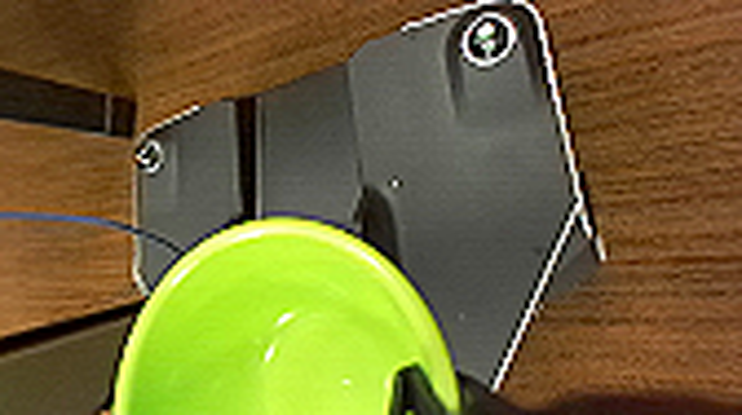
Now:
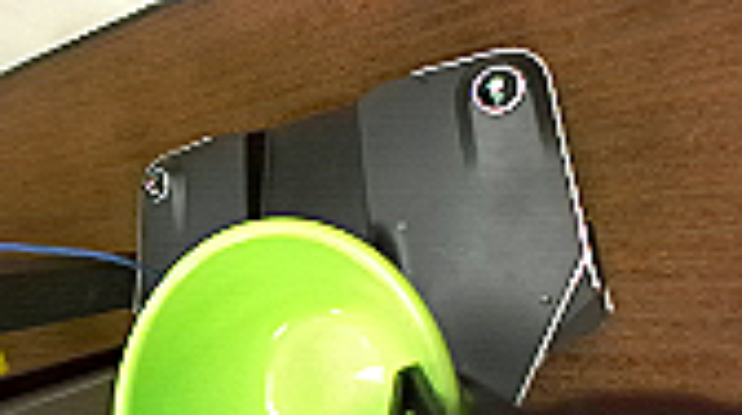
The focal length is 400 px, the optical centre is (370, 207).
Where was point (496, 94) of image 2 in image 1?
[487, 46]
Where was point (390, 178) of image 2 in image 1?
[382, 137]
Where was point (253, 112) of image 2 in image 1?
[244, 78]
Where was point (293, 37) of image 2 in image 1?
out of view
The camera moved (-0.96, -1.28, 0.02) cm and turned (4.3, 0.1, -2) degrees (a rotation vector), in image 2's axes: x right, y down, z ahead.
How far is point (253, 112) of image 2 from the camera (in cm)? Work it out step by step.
In image 1: (244, 78)
Lens distortion: small
Without the rotation = (244, 78) rotated by (-4.3, -0.1, 2) degrees = (250, 106)
Parallax in y = 106 - 112 = -6 px, too small to triangulate
Depth ≈ 87.5 cm
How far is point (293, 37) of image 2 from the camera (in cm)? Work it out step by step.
In image 1: out of view, so can't triangulate
Depth ≈ 85.9 cm
